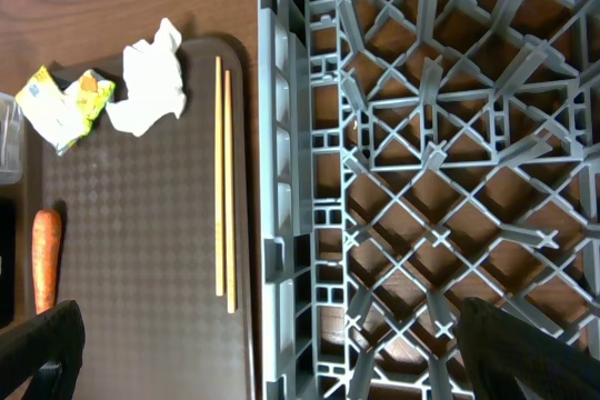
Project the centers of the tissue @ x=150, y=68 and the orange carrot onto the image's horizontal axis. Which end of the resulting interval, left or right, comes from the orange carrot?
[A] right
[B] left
B
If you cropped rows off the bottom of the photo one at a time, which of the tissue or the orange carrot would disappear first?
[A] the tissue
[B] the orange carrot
B
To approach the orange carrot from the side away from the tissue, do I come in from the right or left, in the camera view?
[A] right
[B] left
B
